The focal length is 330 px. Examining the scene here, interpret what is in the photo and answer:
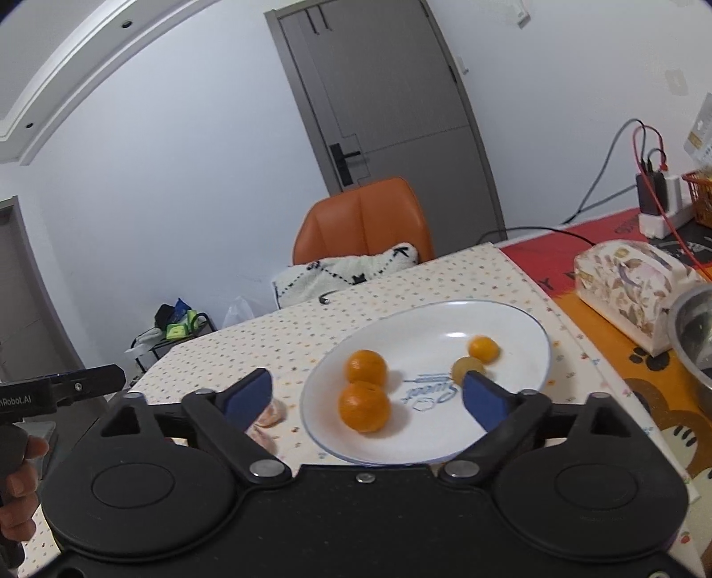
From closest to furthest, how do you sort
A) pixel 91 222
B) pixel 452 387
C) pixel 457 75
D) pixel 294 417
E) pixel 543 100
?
pixel 452 387 < pixel 294 417 < pixel 543 100 < pixel 457 75 < pixel 91 222

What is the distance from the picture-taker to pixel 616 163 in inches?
25.73

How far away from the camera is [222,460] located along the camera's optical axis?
61mm

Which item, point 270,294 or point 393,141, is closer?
point 393,141

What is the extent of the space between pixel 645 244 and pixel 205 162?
2.00m

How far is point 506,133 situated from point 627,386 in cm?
142.7

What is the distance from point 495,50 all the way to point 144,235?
2212mm

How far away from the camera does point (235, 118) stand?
158.2 cm

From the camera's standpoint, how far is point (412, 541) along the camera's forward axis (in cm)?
3.9

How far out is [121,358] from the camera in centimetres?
213.8

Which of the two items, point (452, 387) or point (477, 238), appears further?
point (477, 238)

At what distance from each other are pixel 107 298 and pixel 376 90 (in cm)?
234.3

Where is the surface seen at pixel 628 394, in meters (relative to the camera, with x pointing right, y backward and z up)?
(0.189, -0.175, -0.072)

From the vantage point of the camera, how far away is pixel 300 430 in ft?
0.95

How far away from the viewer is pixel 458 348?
12.19 inches

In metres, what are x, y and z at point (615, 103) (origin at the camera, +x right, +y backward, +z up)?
(0.624, -0.547, 0.476)

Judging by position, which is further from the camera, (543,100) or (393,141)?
(393,141)

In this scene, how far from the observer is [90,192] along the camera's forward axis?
5.502 ft

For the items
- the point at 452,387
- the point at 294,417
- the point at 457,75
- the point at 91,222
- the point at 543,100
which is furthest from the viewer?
the point at 91,222

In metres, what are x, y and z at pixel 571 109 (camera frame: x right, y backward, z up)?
(0.624, -0.750, 0.559)

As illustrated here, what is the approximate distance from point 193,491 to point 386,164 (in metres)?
1.79

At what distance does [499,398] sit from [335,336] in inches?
14.45

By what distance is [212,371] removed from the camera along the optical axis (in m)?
0.48
